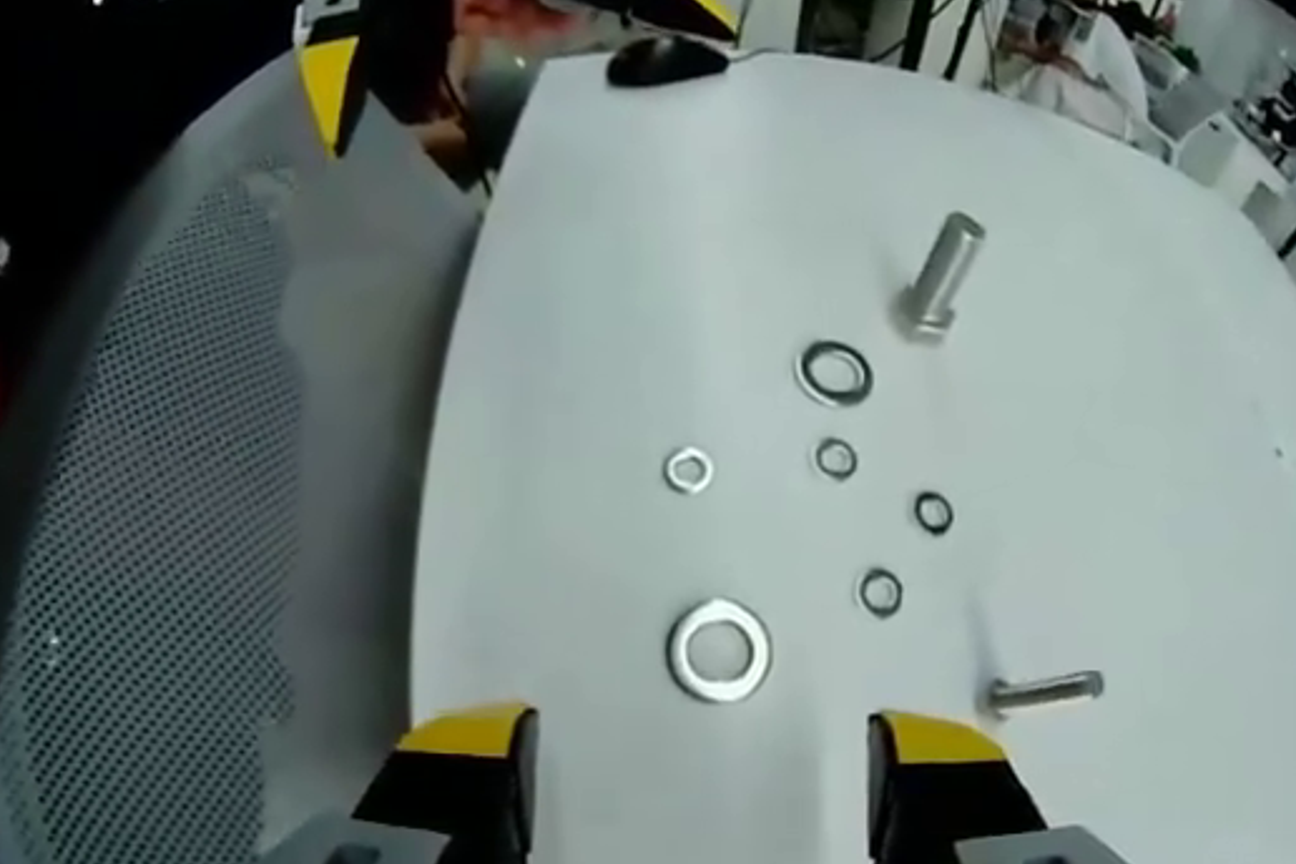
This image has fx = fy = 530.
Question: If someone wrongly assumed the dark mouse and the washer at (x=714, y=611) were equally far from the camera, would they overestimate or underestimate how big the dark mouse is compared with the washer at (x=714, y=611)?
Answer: underestimate

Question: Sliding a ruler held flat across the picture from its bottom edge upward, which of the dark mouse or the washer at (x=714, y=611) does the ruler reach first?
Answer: the washer

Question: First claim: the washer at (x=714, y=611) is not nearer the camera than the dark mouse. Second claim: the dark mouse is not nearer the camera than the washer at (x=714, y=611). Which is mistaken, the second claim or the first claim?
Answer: the first claim

